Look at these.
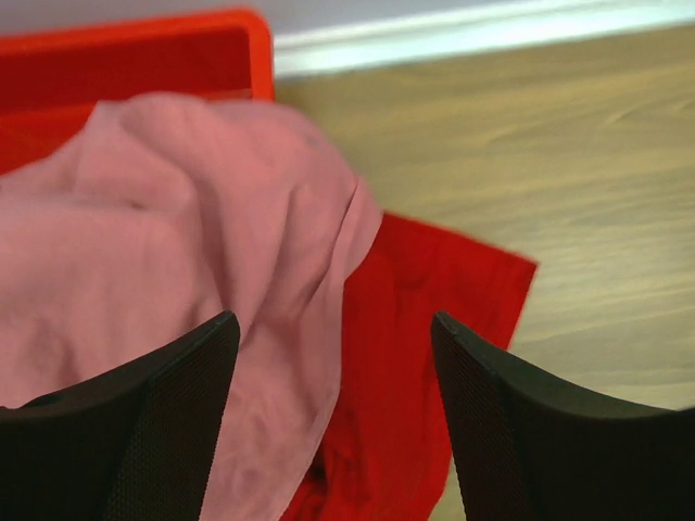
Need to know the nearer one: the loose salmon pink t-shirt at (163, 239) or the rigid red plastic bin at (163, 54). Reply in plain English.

The loose salmon pink t-shirt is closest.

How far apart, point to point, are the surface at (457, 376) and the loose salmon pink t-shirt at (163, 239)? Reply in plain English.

Straight line: 13.7 cm.

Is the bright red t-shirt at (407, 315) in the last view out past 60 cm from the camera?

no

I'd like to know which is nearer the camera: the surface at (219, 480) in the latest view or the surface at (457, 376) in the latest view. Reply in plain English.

the surface at (457, 376) in the latest view

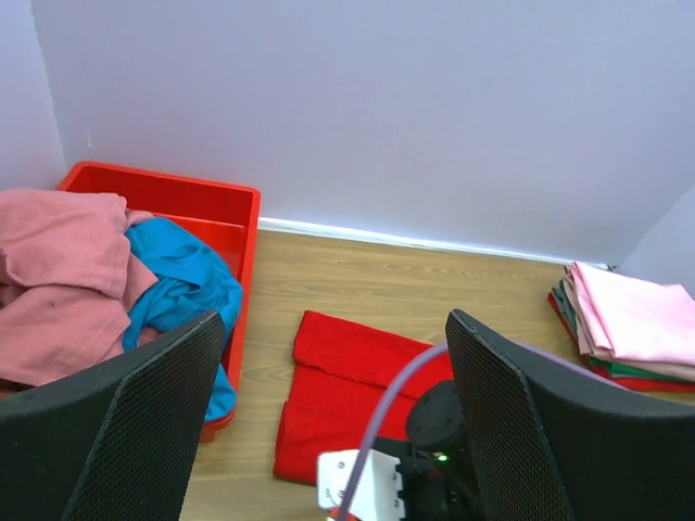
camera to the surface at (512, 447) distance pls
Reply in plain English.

I'd say 9.1 cm.

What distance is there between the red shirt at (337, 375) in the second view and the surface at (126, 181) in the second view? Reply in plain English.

About 46.4 cm.

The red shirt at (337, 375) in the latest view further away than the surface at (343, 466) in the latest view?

yes

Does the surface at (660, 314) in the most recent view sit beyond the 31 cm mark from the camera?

yes

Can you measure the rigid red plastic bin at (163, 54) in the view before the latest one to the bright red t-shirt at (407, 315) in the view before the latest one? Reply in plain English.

About 25.4 cm.

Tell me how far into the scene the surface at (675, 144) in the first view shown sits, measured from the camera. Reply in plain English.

It's about 31.6 cm away.

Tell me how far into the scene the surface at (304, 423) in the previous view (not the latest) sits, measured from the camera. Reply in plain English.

Its depth is about 20.4 cm.

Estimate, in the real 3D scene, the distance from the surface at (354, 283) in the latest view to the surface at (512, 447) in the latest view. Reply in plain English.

65.1 cm

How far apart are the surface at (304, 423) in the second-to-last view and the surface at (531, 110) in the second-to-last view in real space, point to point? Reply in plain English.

My estimate is 28.2 cm.

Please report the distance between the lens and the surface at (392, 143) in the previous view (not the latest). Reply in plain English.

Depth: 33.4 cm.

